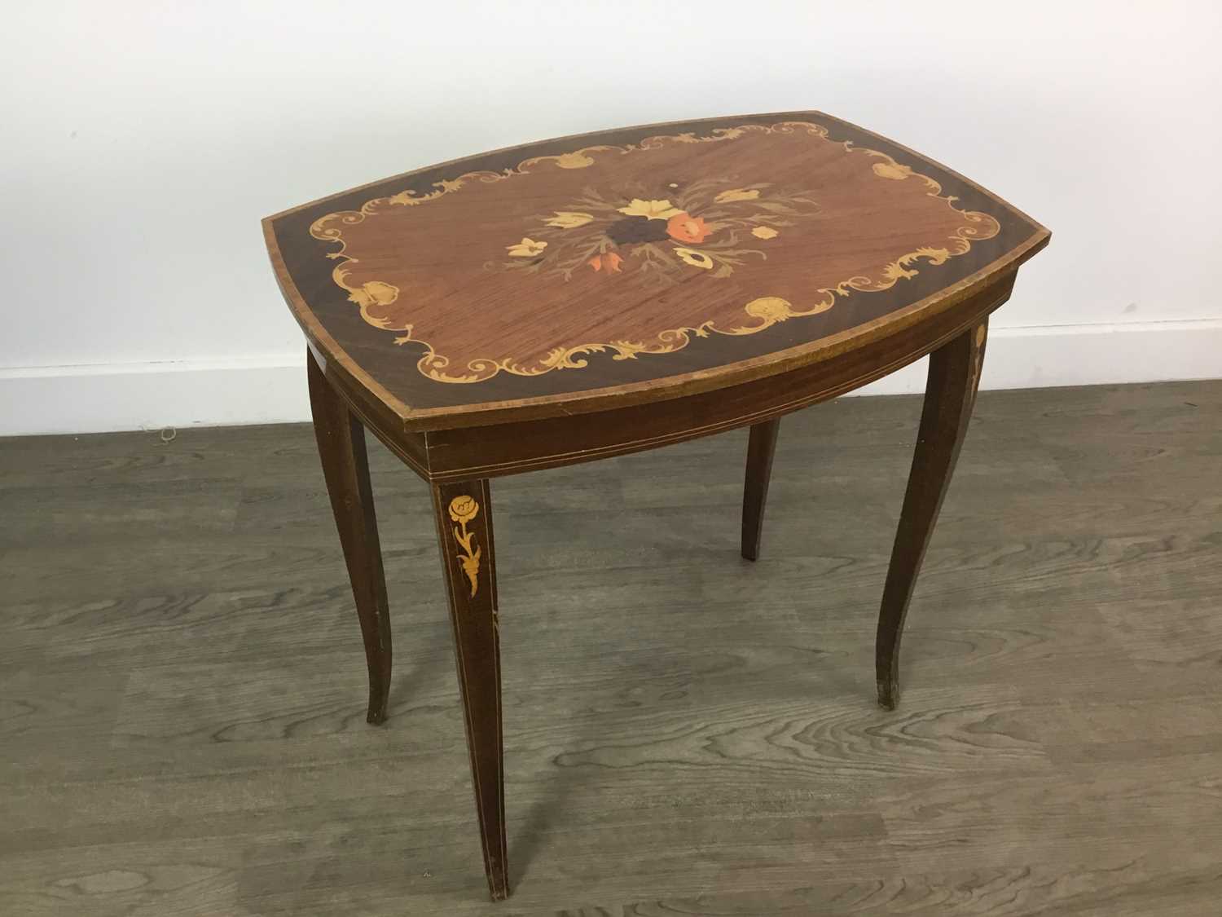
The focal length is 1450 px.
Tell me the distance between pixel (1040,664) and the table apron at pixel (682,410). Best guess: 0.79 m.
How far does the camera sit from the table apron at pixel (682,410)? I'd say 1.19 m.
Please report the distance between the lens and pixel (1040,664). Depth: 1.75 m.
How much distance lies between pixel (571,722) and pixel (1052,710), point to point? approx 0.56 m
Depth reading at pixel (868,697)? Looks like 1.71 m.
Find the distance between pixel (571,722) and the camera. 1.68 m or so.
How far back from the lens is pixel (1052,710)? I'd say 1.69 m.
